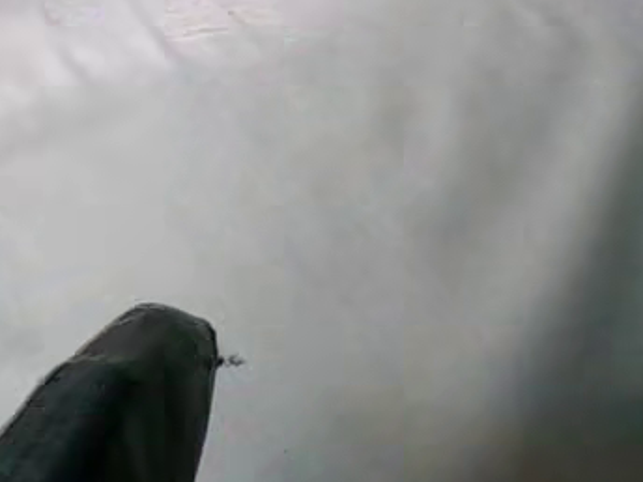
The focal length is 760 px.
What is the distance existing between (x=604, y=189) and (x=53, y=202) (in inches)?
6.64

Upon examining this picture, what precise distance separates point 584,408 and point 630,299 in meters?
0.036

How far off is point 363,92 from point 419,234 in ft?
0.231

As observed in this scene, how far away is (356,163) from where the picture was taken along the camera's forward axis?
22.8 cm

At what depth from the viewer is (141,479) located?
75 millimetres

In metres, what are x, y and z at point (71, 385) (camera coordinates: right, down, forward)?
(-0.023, 0.014, 0.073)

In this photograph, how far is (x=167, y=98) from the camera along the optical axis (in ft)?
0.919

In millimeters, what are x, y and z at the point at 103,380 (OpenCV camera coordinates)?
(-20, 13, 73)

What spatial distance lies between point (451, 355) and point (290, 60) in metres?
0.142

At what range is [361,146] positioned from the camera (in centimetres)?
23.3

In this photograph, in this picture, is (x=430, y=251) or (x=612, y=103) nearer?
(x=430, y=251)

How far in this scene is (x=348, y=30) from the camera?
294 millimetres

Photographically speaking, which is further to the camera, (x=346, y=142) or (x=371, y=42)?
(x=371, y=42)

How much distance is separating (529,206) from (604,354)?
4.7cm

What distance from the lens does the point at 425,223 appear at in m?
0.208

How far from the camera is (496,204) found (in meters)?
0.214

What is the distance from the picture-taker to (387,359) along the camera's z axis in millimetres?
179

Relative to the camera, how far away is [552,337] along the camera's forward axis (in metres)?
0.190

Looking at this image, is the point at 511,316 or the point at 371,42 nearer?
the point at 511,316

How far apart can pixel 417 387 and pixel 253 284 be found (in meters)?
0.050

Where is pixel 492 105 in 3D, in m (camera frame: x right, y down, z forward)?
(0.056, -0.044, 0.247)

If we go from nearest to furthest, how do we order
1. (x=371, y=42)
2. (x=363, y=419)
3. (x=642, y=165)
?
(x=363, y=419) → (x=642, y=165) → (x=371, y=42)

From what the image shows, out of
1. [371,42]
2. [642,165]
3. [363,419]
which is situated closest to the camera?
[363,419]
